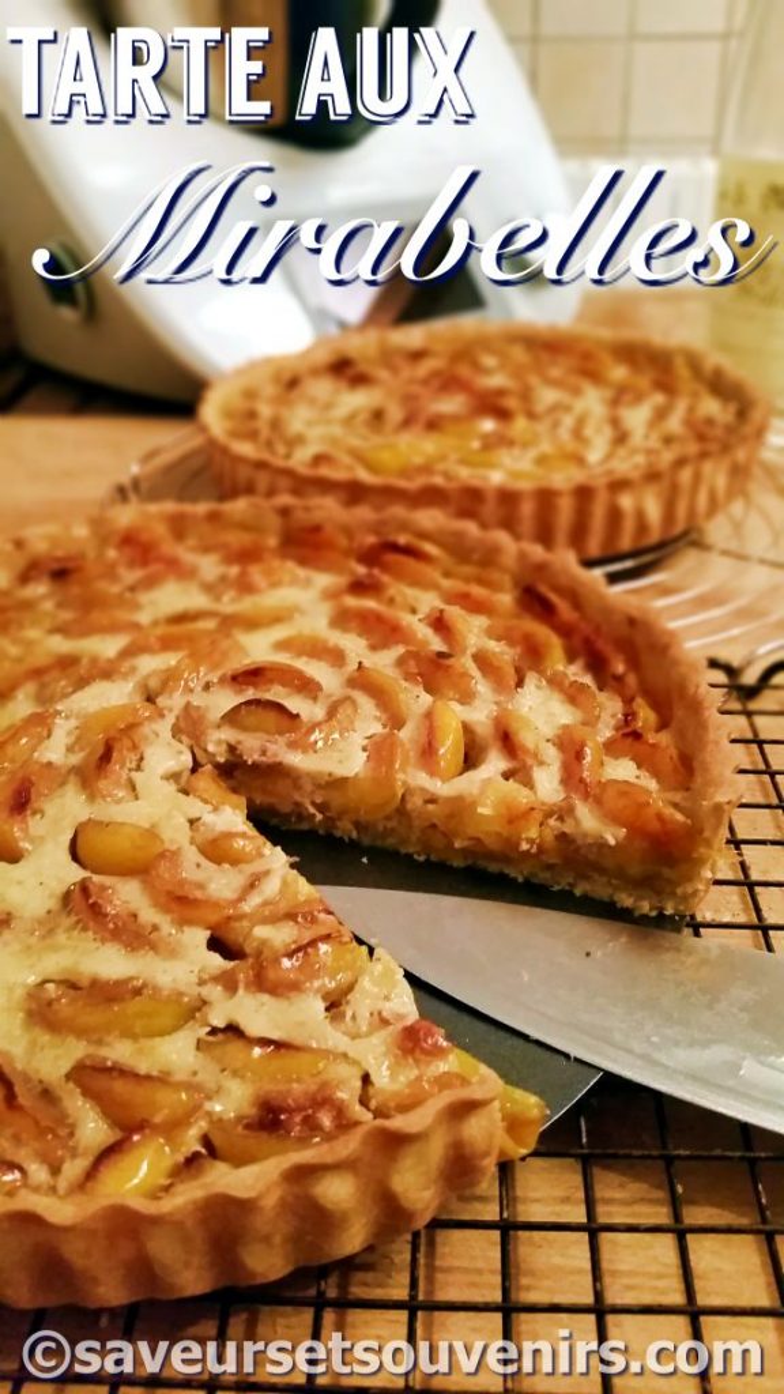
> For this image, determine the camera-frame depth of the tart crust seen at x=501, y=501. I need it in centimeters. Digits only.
84.2
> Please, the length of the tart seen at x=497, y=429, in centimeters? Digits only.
26.7
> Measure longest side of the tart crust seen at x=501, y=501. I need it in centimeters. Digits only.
25.3
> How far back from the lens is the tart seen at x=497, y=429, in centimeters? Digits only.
90.3
